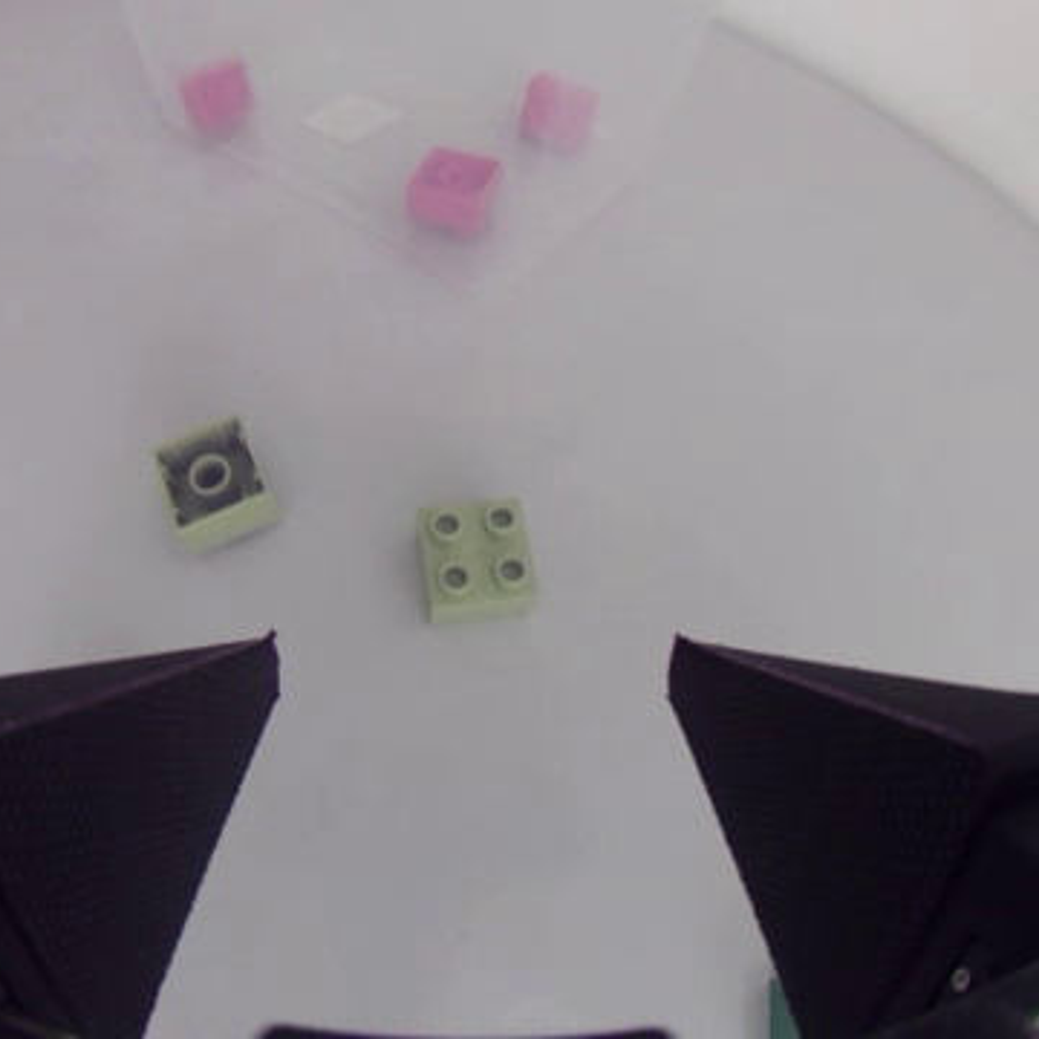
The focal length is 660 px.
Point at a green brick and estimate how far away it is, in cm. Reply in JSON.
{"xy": [471, 535], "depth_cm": 19.0}
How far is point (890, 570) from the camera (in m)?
0.221
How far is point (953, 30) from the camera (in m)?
0.315
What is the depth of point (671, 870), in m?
0.170
